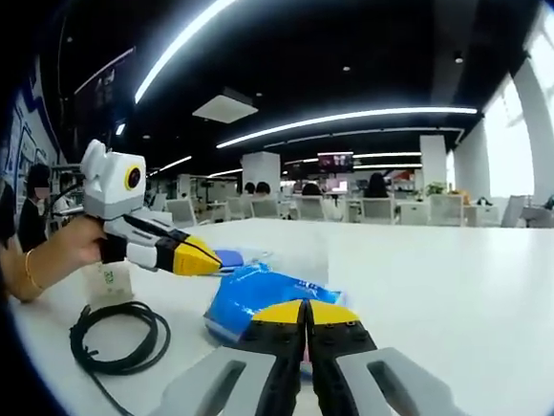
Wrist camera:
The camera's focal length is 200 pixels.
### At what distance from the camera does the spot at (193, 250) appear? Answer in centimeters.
19.0 centimeters

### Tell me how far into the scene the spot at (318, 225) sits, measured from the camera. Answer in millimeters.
914 millimeters

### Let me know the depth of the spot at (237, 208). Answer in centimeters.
400.2 centimeters

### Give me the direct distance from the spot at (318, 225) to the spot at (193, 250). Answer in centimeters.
77.5 centimeters

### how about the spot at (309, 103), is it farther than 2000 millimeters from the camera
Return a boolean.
True

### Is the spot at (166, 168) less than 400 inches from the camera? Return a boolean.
True

